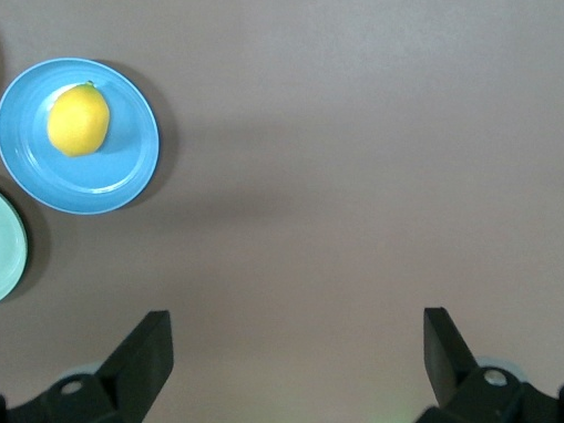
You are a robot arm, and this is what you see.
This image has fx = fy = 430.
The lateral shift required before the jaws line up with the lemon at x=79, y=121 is 27 cm to the left.
